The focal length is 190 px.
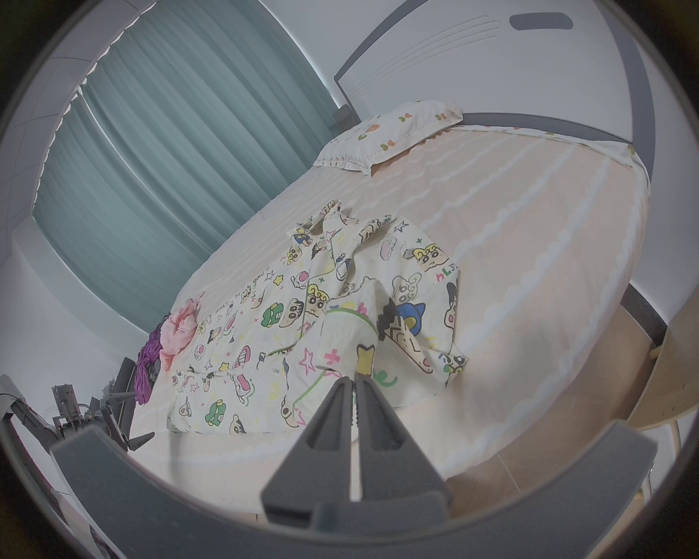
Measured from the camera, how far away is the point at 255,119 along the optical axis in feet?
3.520

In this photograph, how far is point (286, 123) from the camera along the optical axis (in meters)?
1.190

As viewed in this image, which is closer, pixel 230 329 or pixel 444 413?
pixel 444 413

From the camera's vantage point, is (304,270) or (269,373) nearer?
(269,373)

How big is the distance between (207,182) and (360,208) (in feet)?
5.140

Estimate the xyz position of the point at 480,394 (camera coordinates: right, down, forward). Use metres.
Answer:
(0.104, 0.090, 0.115)

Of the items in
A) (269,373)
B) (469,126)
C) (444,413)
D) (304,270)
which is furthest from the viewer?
(469,126)

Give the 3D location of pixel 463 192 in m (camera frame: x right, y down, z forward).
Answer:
(0.185, -0.141, 0.258)

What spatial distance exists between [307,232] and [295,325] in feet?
0.714

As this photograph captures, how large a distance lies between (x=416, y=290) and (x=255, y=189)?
5.416 feet

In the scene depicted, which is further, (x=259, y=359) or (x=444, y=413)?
(x=259, y=359)

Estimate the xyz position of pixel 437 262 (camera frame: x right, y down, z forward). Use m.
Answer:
(0.099, -0.019, 0.197)

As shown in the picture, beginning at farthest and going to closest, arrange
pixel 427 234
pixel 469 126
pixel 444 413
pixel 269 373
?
pixel 469 126 → pixel 427 234 → pixel 269 373 → pixel 444 413

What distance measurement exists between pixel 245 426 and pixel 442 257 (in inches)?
12.58

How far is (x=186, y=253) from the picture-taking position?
1410 mm

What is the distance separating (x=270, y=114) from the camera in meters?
1.097

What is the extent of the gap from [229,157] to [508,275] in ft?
5.836

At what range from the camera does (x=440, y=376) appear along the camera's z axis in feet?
0.421

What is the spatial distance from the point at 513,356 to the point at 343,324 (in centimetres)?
14.2

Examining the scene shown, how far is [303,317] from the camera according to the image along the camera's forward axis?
0.246 metres

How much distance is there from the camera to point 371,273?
24.1 cm

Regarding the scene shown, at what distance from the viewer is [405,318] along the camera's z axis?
0.509ft

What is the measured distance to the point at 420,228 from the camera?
25.7 centimetres
